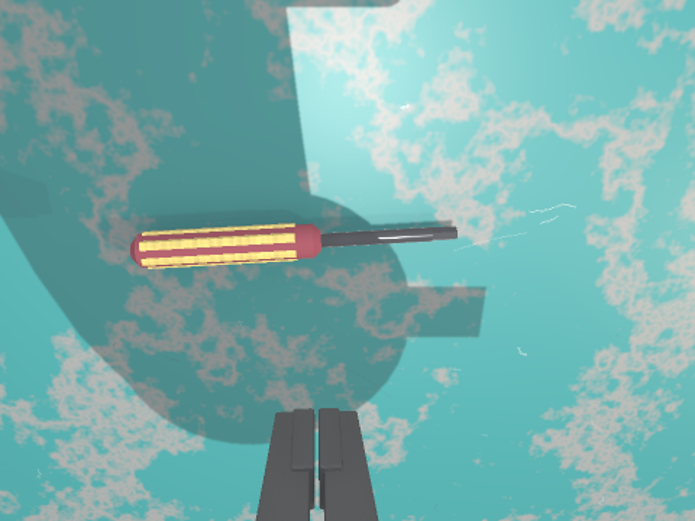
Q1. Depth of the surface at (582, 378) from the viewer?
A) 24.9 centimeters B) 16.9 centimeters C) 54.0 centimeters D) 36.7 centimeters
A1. A) 24.9 centimeters

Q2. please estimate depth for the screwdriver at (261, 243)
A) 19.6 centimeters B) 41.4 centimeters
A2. A) 19.6 centimeters

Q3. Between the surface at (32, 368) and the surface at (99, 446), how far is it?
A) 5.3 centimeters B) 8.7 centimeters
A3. A) 5.3 centimeters

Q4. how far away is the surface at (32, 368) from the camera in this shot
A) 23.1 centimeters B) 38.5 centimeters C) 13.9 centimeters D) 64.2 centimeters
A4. A) 23.1 centimeters

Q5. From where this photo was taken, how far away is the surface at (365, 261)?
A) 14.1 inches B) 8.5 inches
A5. B) 8.5 inches

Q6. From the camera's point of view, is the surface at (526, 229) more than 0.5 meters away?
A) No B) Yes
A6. A) No

